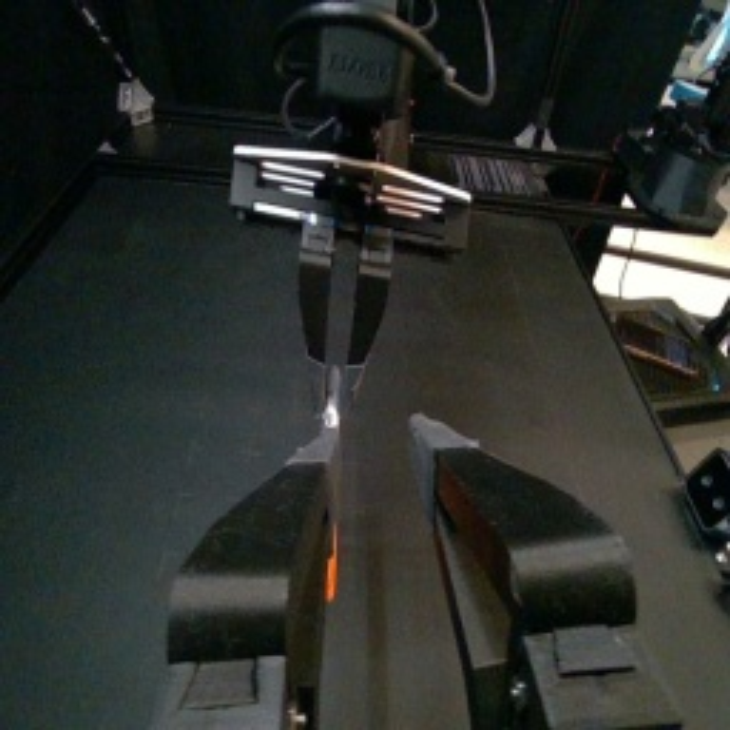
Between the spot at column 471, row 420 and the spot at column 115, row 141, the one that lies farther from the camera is the spot at column 115, row 141.
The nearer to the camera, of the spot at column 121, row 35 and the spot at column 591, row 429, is the spot at column 591, row 429.
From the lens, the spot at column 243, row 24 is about 77.8 centimetres away.
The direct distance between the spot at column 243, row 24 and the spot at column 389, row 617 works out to 77.8 centimetres.
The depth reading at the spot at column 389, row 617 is 33.5 centimetres.
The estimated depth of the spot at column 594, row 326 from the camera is 56.8 centimetres.
